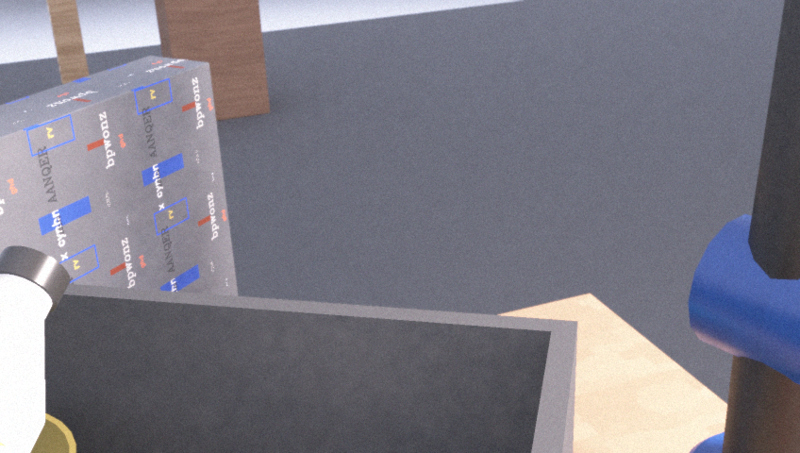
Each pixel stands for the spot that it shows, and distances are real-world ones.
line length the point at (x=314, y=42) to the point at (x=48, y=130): 13.8 feet
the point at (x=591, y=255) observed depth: 7.9 feet
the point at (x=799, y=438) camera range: 1.9 feet
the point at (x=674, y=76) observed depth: 12.7 feet
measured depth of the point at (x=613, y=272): 7.6 feet
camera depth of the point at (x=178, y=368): 1.6 feet
